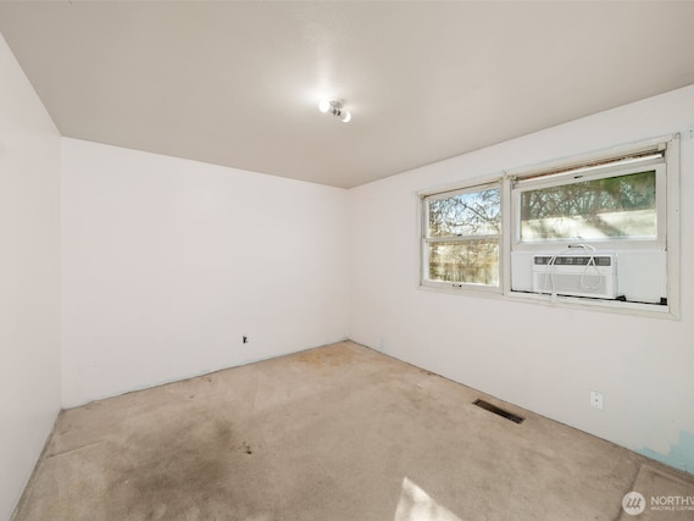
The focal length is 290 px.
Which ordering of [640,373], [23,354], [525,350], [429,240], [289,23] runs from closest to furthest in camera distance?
[289,23] < [23,354] < [640,373] < [525,350] < [429,240]

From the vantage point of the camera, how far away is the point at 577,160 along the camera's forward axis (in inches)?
88.9

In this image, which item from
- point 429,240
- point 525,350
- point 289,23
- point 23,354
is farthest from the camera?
point 429,240

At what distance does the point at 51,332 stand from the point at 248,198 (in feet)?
7.05

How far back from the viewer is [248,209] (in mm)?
3549

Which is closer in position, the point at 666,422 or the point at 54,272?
the point at 666,422

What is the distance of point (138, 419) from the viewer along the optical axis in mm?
2359

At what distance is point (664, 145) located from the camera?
75.2 inches

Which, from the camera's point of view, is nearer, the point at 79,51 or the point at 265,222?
the point at 79,51

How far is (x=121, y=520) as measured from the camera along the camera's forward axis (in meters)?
1.47

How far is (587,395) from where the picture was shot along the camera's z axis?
7.22 ft

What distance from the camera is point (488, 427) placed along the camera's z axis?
89.4 inches

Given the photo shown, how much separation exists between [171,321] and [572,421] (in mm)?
3712

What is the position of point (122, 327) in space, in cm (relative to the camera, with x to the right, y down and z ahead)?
(-215, 64, 277)

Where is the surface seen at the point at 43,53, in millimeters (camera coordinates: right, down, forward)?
(-1573, -1072, 1490)

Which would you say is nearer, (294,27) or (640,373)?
(294,27)

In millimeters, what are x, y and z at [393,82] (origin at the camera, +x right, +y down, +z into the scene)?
(279, -1079, 1770)

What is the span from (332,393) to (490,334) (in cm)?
162

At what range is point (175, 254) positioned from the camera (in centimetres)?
305

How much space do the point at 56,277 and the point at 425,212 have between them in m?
3.58

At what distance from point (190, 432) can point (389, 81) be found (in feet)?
9.25

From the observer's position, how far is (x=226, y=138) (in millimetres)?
2584

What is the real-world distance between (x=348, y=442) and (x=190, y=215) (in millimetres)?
2685
